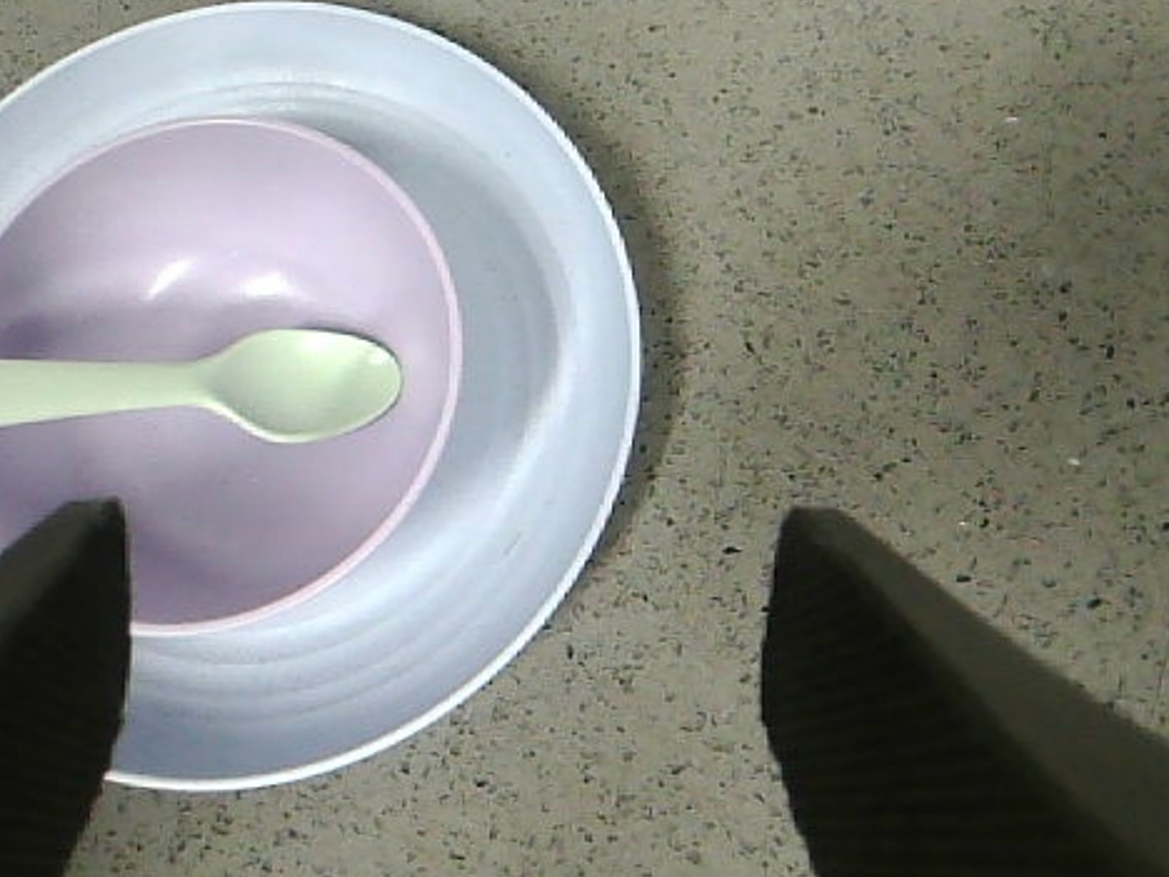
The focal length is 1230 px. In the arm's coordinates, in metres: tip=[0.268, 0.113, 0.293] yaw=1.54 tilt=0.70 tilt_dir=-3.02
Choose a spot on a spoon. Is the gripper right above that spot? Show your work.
Spoon: pixel (293, 386)
Where the gripper would land: (534, 660)
Gap right in the image ≈ -0.065 m
Gap up in the image ≈ 0.070 m
Image right, in the arm's axes = (cos(yaw), sin(yaw)) = (cos(1.54), sin(1.54)) = (0.031, 1.000)
Image up, in the arm's axes = (-sin(yaw), cos(yaw)) = (-1.000, 0.031)
Move = gap right × image right + gap up × image up = -0.065 × (0.031, 1.000) + 0.070 × (-1.000, 0.031) = (-0.072, -0.063) m
Goal = tip + move = (0.268, 0.113) + (-0.072, -0.063) = (0.196, 0.050) m
Length of the move = √((-0.072)² + (-0.063)²) = 0.096 m
Lined up (within 0.02 m)? 0.096 ≥ 0.02, so no
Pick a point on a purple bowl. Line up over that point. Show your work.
Purple bowl: pixel (198, 236)
Where the gripper would land: (534, 660)
Gap right in the image ≈ -0.097 m
Gap up in the image ≈ 0.115 m
Image right, in the arm's axes = (cos(yaw), sin(yaw)) = (cos(1.54), sin(1.54)) = (0.031, 1.000)
Image up, in the arm's axes = (-sin(yaw), cos(yaw)) = (-1.000, 0.031)
Move = gap right × image right + gap up × image up = -0.097 × (0.031, 1.000) + 0.115 × (-1.000, 0.031) = (-0.118, -0.093) m
Goal = tip + move = (0.268, 0.113) + (-0.118, -0.093) = (0.150, 0.020) m
Length of the move = √((-0.118)² + (-0.093)²) = 0.150 m
Lined up before moving (within 0.02 m)? 0.150 ≥ 0.02, so no
